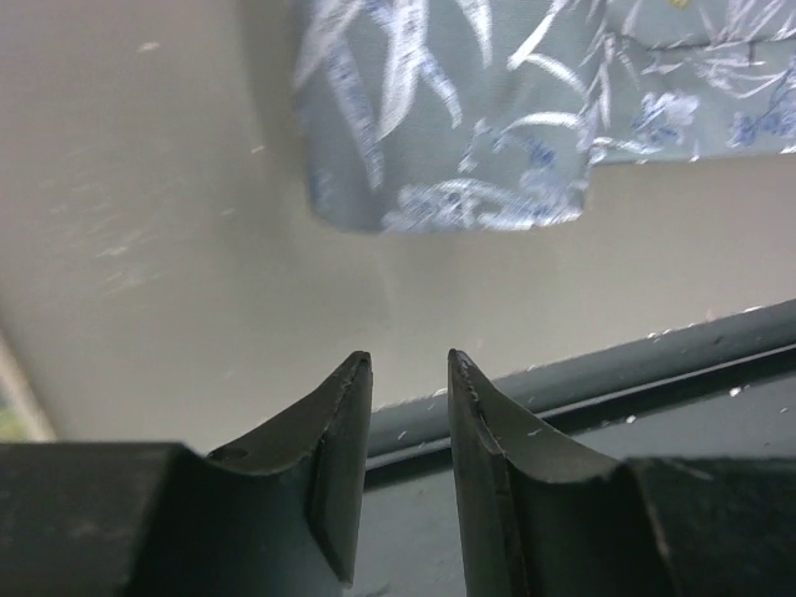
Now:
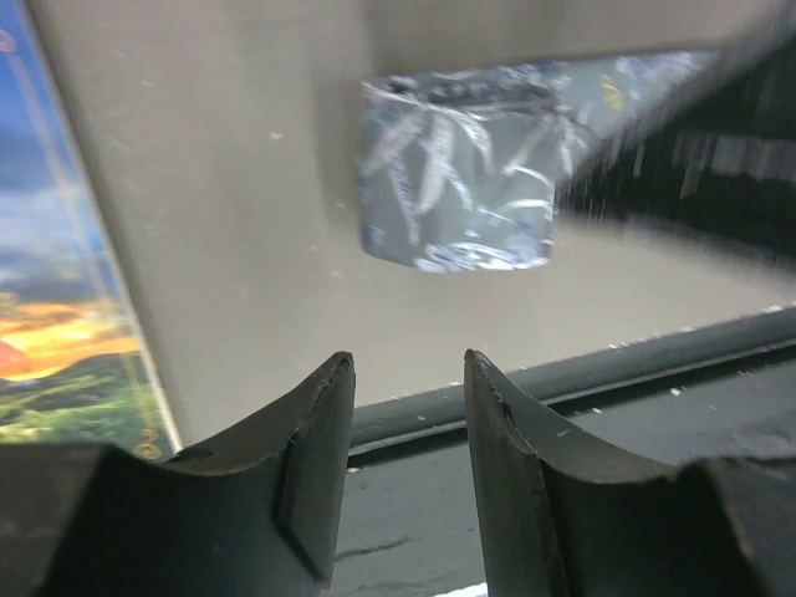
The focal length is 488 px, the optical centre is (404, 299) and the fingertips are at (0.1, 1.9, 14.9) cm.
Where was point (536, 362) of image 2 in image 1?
[551, 359]
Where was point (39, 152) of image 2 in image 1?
out of view
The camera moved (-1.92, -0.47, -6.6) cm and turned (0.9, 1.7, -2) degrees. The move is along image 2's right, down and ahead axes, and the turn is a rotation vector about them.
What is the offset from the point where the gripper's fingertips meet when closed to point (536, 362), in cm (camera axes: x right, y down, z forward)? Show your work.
In image 1: (551, 359)
Lens distortion: small
Corrected for the turn = (551, 359) rotated by (-0.9, -1.7, 2) degrees = (533, 371)
Shift in y = 371 - 362 = 9 px, too small to triangulate
Depth by eye ~ 27.6 cm
Right of the camera = (x - centre x) * depth / focal length = (536 - 404) * 27.6 / 488 = 7.5 cm
Down from the camera = (y - centre y) * depth / focal length = (362 - 299) * 27.6 / 488 = 3.6 cm
From the fingertips = (right, down, depth) - fingertips = (7.5, 3.6, 27.6) - (0.1, 1.9, 14.9) = (7.4, 1.7, 12.7) cm
Would the fingertips close on that exact spot? no
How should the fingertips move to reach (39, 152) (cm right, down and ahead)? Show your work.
In image 1: out of view, so can't triangulate
Depth by eye ~ 18.3 cm
Right of the camera ~ -13.9 cm
Down from the camera ~ -5.6 cm
From the fingertips = (right, down, depth) - fingertips = (-13.9, -5.6, 18.3) - (0.1, 1.9, 14.9) = (-14.0, -7.5, 3.4) cm
Would the fingertips close on that exact spot? no
